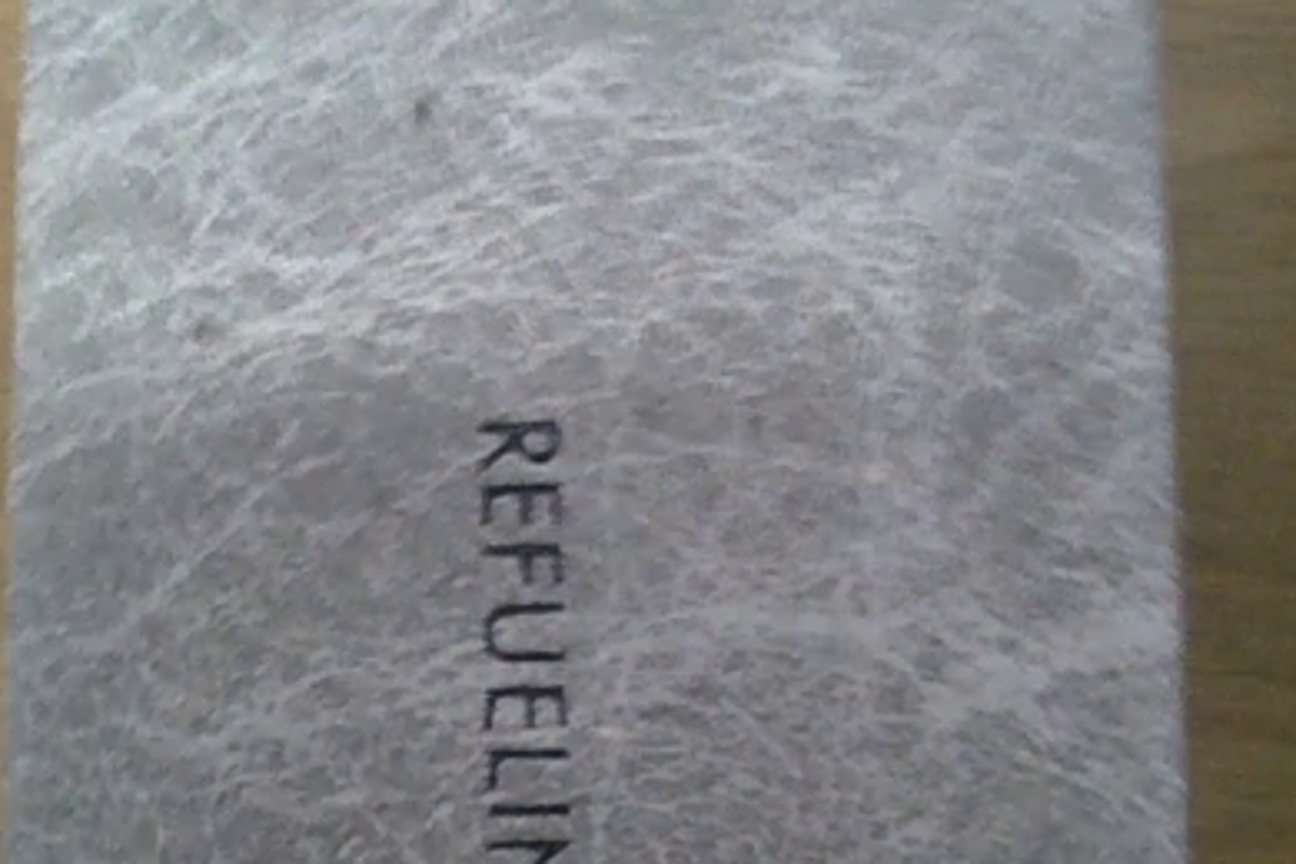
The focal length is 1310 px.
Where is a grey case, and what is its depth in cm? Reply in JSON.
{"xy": [599, 799], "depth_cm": 7.1}
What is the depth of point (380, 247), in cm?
7.3
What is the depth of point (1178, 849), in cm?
7.0
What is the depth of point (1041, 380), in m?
0.071
